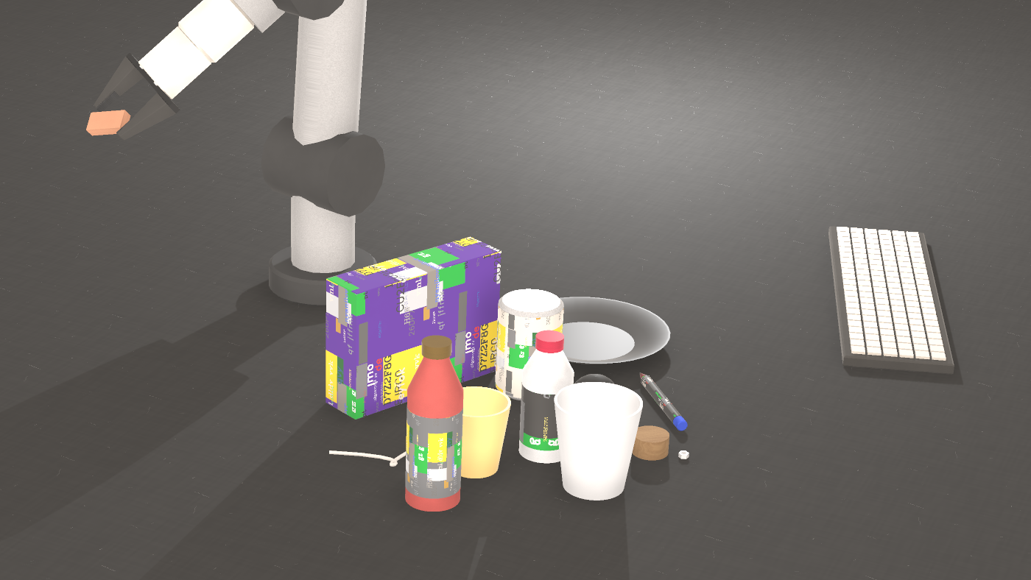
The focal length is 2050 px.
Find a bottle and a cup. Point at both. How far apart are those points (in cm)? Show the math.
Bottle: pixel (540, 397), depth: about 215.4 cm
Cup: pixel (596, 437), depth: about 207.2 cm
Difference in the image plane: about 6.6 cm
Depth difference = 215.4 - 207.2 = 8.2 cm
Total distance = sqrt(difference in the image plane^2 + depth difference^2) = sqrt(6.6^2 + 8.2^2) = 10.5 cm
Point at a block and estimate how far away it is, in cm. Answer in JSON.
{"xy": [107, 122], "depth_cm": 223.5}
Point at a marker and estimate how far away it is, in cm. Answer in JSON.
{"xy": [663, 402], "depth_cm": 230.4}
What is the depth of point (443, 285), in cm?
228.5
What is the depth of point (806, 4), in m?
3.968
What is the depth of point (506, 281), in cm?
263.8
